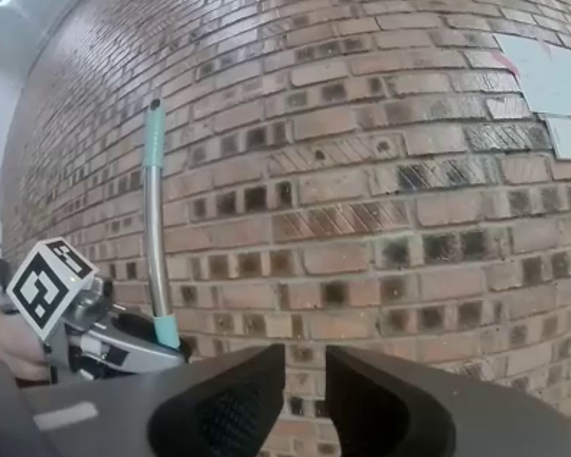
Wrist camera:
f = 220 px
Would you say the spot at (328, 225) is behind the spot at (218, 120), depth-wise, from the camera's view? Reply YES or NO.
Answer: NO
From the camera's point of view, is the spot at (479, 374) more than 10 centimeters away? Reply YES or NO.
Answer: YES
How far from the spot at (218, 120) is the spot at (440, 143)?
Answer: roughly 44.7 centimeters
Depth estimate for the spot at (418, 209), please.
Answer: roughly 31.7 centimeters
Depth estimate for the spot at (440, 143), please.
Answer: roughly 30.8 centimeters
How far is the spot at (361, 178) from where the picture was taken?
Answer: roughly 35.1 centimeters
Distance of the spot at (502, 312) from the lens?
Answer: roughly 25.4 centimeters
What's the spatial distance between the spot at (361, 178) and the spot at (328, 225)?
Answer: roughly 9.9 centimeters
